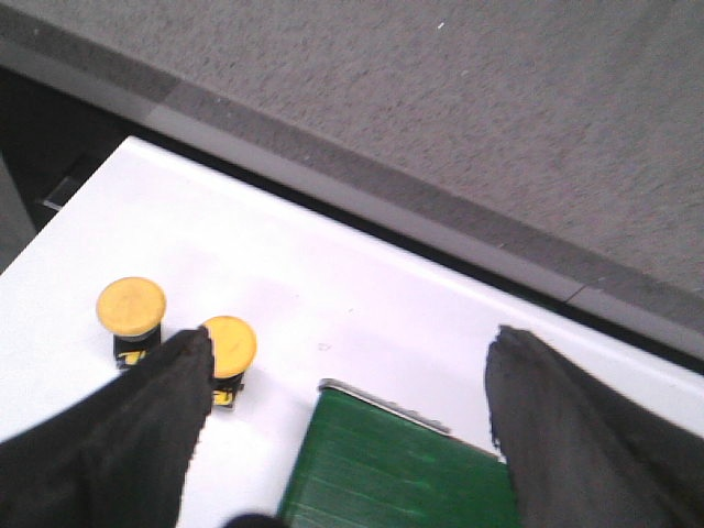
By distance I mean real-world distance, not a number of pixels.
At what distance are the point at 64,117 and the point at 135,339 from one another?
11.06 inches

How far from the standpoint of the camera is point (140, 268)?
412 mm

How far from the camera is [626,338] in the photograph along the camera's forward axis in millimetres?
482

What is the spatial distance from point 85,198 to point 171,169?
0.236ft

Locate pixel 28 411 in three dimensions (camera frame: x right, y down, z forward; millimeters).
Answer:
(-203, 108, 340)

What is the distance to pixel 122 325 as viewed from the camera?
0.311 metres

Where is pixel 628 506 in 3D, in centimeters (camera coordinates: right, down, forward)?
(3.5, 3.3, 6.8)

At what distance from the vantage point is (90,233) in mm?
419

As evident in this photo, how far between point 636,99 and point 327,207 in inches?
12.45

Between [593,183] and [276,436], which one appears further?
[593,183]

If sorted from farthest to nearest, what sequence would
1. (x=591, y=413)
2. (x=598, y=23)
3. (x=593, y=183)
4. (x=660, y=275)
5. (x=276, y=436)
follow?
(x=598, y=23) → (x=593, y=183) → (x=660, y=275) → (x=276, y=436) → (x=591, y=413)

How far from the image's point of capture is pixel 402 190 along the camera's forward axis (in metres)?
0.415

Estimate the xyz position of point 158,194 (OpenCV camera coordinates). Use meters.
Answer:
(-0.163, -0.038, 0.454)

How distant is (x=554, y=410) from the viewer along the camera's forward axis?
91 millimetres

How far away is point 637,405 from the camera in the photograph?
0.083 metres

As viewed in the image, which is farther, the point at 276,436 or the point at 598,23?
the point at 598,23

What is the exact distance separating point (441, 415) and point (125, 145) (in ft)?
1.133

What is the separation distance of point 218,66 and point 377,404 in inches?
10.98

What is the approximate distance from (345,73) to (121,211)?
8.44 inches

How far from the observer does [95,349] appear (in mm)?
372

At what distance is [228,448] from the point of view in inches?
13.82

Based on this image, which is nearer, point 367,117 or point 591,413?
point 591,413

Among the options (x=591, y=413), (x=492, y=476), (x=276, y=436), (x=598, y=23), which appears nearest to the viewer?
(x=591, y=413)
